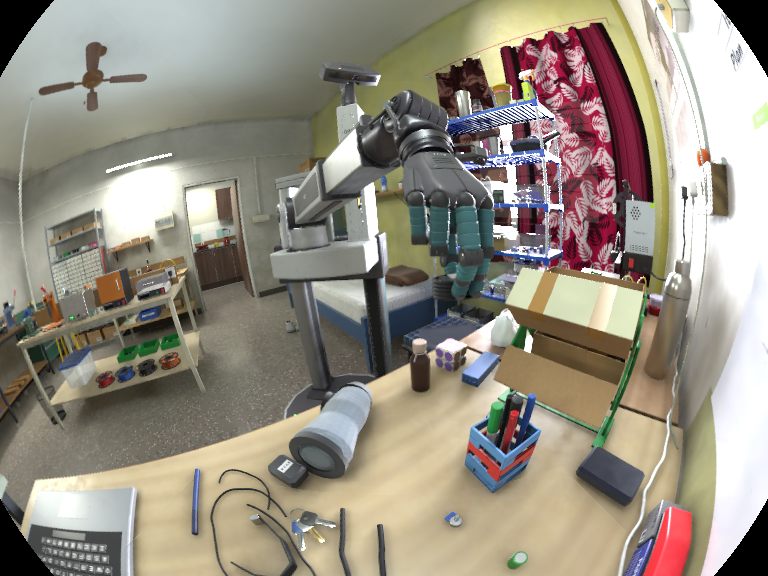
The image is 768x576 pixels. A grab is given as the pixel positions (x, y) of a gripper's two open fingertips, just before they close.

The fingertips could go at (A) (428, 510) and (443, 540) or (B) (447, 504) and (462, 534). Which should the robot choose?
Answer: B

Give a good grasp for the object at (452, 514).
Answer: [[438, 505], [470, 535]]

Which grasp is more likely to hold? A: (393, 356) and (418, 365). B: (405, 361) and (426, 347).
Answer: B

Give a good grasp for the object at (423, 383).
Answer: [[407, 356], [431, 355]]

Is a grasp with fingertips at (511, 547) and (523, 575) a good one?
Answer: Yes

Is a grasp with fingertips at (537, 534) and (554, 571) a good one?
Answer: No

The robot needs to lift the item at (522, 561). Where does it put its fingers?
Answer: [[504, 553], [525, 571]]

